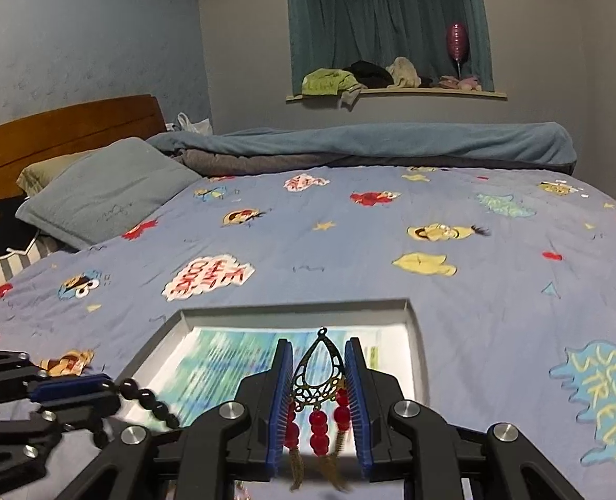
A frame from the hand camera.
the spot at pixel (409, 116) distance to camera	210 centimetres.
the spot at pixel (321, 132)–the spot at pixel (325, 81) distance	114 centimetres.
the spot at pixel (274, 126) depth (from camera)	237 centimetres.
the spot at pixel (558, 76) range from camera	155 centimetres.
